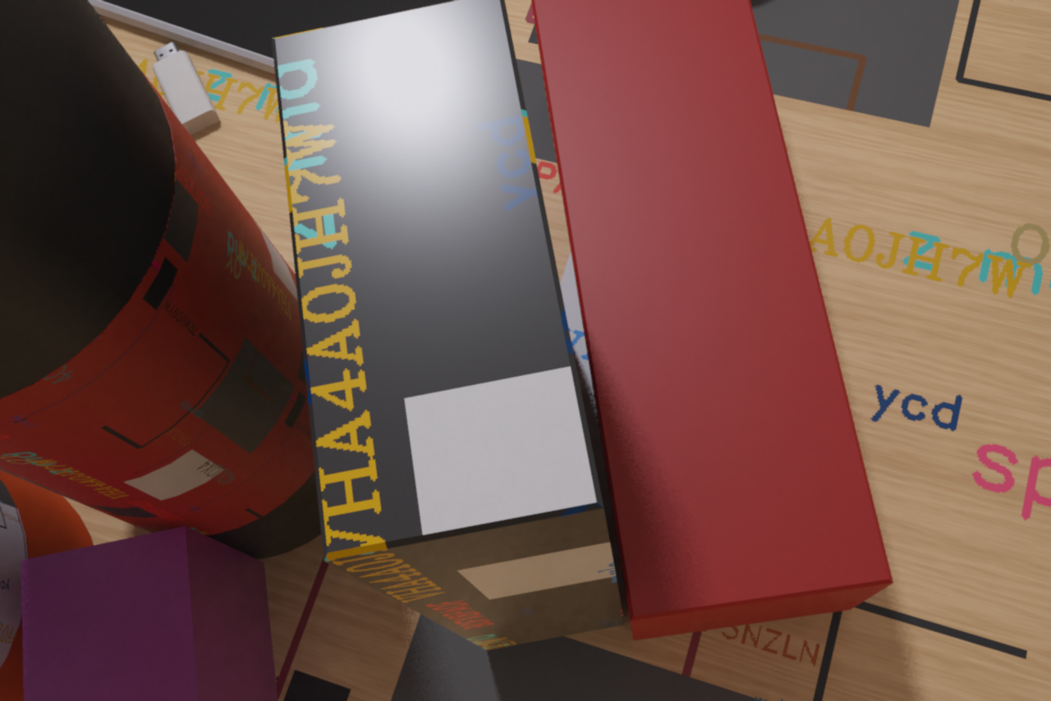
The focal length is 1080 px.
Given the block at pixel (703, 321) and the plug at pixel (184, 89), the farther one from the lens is the plug.
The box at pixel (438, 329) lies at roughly 156mm from the camera.
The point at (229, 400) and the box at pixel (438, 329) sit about 82mm from each other.
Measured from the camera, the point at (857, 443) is 251mm away.
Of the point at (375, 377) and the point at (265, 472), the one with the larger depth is the point at (265, 472).
